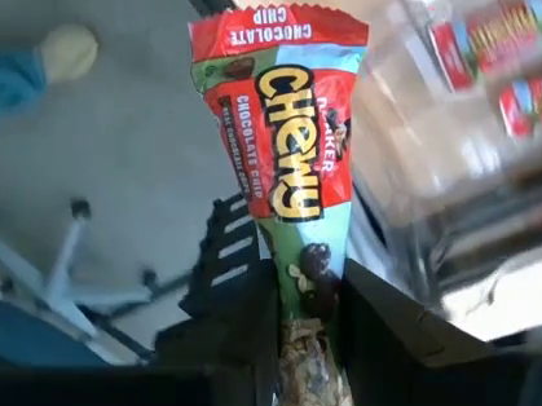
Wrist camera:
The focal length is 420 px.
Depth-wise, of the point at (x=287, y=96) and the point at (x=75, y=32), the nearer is the point at (x=287, y=96).
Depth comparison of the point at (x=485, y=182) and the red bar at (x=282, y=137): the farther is the point at (x=485, y=182).
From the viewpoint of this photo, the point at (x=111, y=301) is 1.654 metres away.
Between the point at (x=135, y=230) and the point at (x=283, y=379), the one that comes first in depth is the point at (x=283, y=379).
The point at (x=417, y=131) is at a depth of 0.299 metres.
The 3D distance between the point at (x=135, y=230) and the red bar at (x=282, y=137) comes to 1.430 metres.
